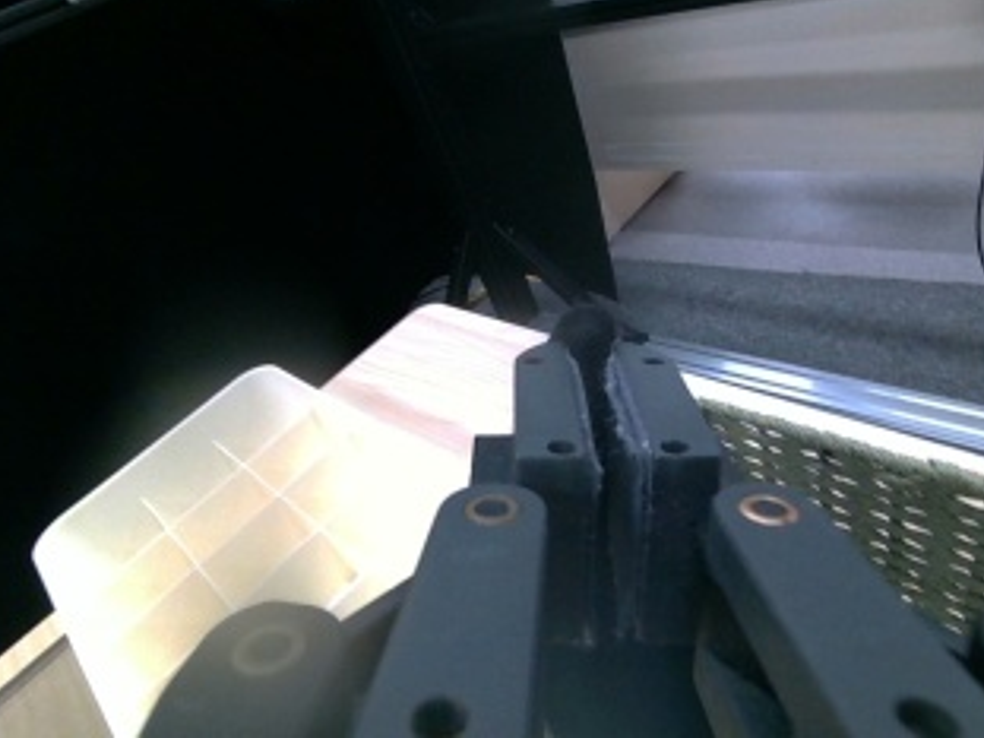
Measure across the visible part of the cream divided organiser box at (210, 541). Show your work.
True size ≈ 21.9 cm
Edges: (64, 623), (404, 434)
Size in the image = √((404 - 64)² + (623 - 434)²) = 389 px
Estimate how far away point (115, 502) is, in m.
0.48
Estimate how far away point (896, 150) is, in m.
1.29
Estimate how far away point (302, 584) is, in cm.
41.3
